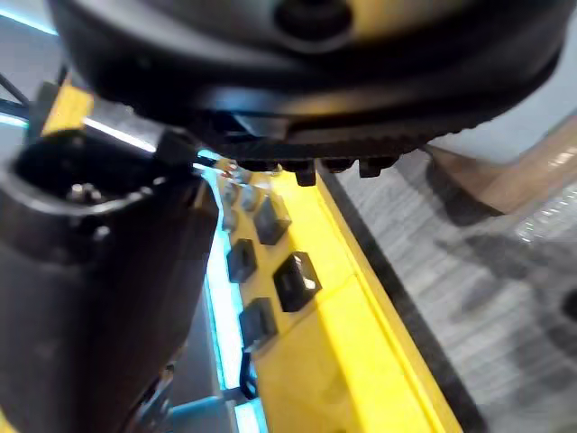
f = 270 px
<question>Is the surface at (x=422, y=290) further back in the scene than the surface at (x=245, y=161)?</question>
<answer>yes</answer>
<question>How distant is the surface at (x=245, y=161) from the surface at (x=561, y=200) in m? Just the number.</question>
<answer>0.681</answer>
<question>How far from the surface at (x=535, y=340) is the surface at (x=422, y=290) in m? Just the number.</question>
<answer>0.236</answer>
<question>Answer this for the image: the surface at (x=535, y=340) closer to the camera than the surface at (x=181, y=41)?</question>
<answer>no</answer>
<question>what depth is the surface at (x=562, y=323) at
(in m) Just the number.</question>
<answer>0.492</answer>
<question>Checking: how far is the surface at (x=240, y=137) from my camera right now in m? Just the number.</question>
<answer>0.062</answer>
